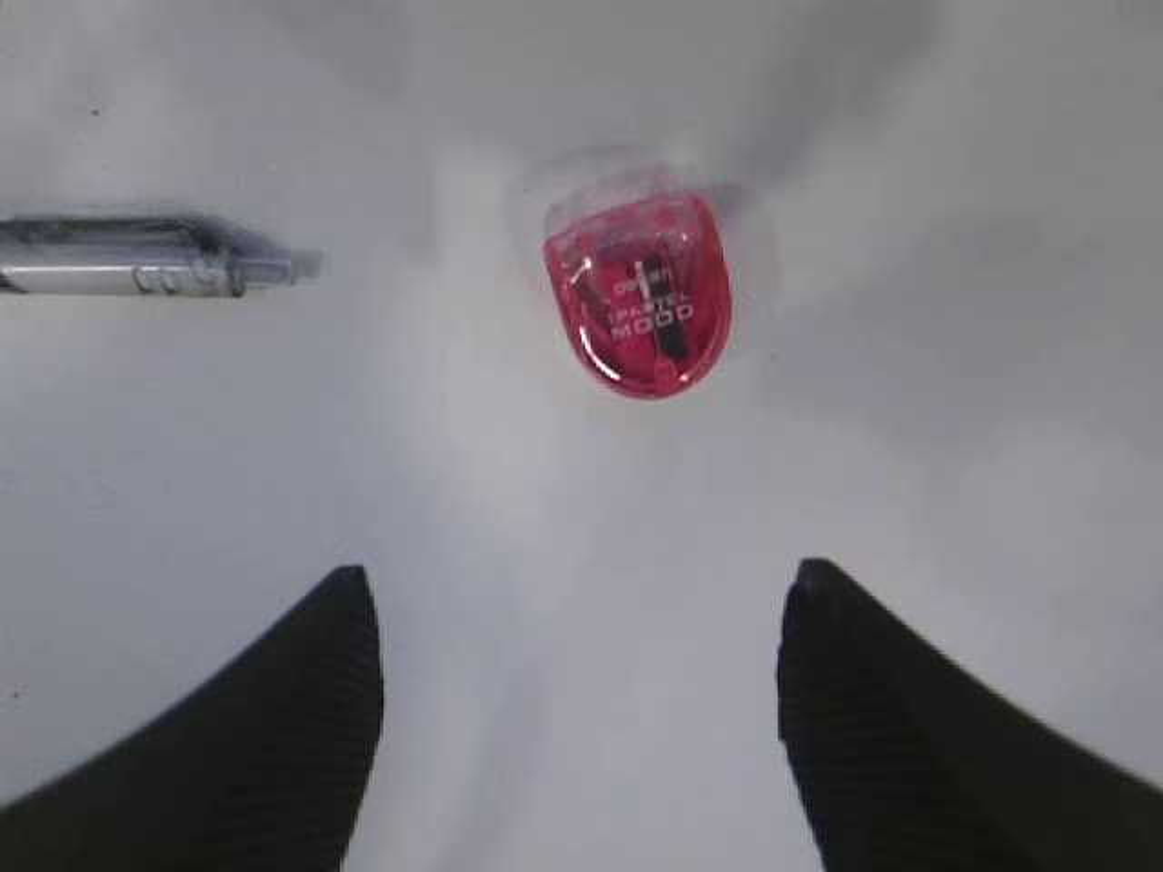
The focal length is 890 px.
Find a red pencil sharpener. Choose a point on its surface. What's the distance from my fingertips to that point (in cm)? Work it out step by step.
Where the fingertips would meet: pixel (576, 588), depth: about 12.1 cm
Red pencil sharpener: pixel (636, 271), depth: about 18.4 cm
Forward = object depth - fingertip depth = 18.4 - 12.1 = 6.3 cm
Right of the fingertips: about 1.2 cm
Down from the fingertips: about -5.2 cm
Distance = sqrt(forward^2 + right^2 + down^2) = sqrt(6.3^2 + 1.2^2 + (-5.2)^2) = 8.3 cm
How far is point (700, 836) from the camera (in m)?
0.257
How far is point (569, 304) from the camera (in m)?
0.185
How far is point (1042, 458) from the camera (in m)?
0.225
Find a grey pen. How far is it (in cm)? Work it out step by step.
Location: (122, 255)
Edge pixels: (148, 220), (148, 295)
Size in pixels = 295 - 220 = 75 px
Actual size: about 1.5 cm
Distance from the camera = focal length * actual size / size in pixels = 890 * 1.5 / 75 = 17.8 cm
